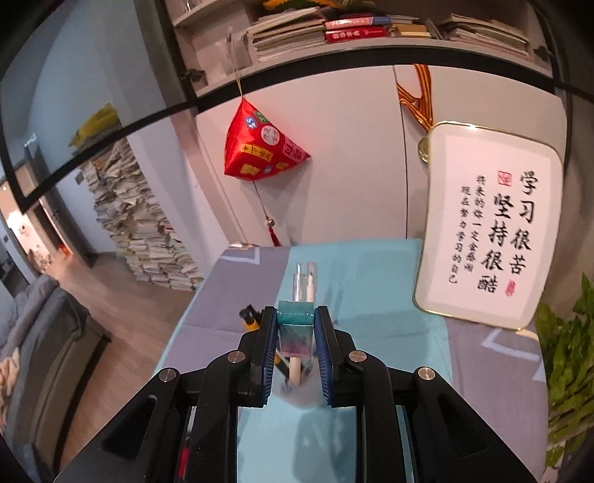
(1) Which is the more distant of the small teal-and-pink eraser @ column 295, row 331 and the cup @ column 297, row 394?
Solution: That's the cup.
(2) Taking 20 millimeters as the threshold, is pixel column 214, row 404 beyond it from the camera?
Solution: Yes.
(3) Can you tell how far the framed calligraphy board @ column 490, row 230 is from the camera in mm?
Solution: It's about 191 millimeters away.
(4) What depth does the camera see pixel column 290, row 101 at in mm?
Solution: About 432 millimeters.
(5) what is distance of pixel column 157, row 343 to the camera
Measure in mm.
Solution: Roughly 1001 millimeters.
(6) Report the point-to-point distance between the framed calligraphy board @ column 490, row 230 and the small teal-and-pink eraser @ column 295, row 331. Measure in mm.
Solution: The distance is about 245 millimeters.
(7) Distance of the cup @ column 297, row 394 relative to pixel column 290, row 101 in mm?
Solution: I get 543 millimeters.
